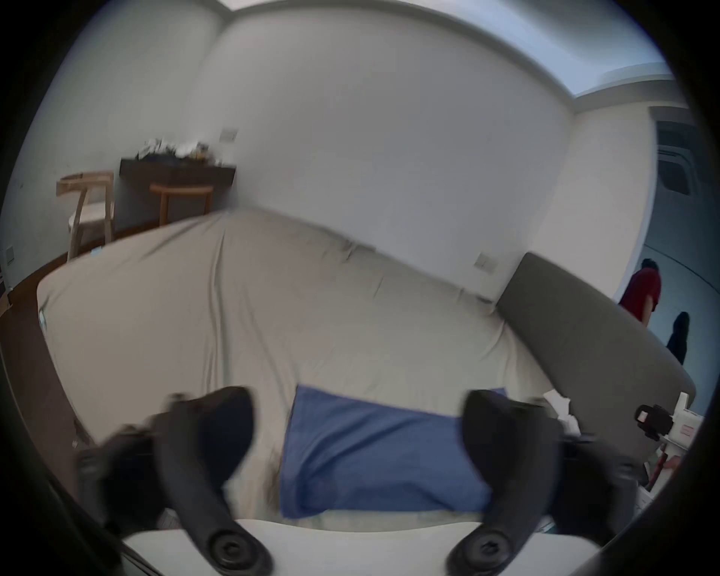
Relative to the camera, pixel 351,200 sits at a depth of 1.33 metres.
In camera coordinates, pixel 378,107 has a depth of 1.05 metres.
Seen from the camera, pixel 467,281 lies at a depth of 1.42 metres.
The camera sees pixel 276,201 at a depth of 1.39 metres.
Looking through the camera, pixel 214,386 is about 0.30 metres away.
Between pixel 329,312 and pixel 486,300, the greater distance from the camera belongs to pixel 486,300.
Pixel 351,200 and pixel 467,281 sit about 0.98 metres from each other.
